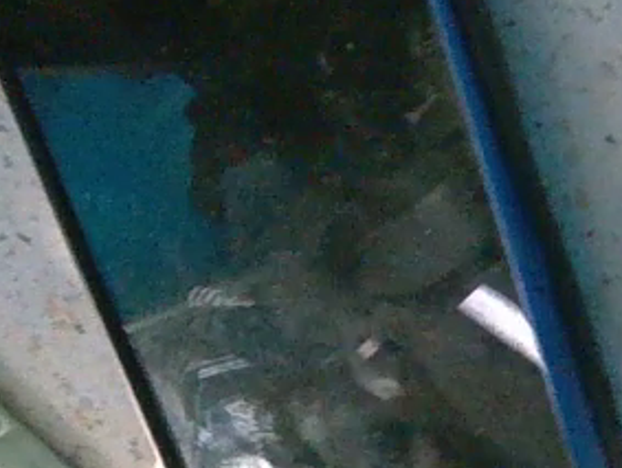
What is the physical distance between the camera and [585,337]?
11.0 centimetres

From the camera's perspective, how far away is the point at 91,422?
6.35 inches

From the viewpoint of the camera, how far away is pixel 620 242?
107 millimetres

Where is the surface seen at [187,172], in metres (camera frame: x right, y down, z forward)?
(-0.016, -0.008, 0.119)

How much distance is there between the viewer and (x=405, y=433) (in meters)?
0.110

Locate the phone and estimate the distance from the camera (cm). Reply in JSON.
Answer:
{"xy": [273, 198], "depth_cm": 11.3}

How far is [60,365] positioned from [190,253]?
53 mm

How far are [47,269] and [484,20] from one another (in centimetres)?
8.9

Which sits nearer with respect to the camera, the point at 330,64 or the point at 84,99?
the point at 330,64

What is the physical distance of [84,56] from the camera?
0.413 feet

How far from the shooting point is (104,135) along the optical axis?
125 mm

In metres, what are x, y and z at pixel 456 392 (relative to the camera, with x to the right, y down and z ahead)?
(0.018, 0.020, 0.105)

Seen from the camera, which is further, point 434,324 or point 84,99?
point 84,99

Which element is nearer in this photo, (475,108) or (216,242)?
(475,108)

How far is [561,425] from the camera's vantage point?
0.100 metres

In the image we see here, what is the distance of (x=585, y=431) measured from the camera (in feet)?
0.333

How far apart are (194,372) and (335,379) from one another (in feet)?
0.079

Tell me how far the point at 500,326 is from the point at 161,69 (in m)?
0.055
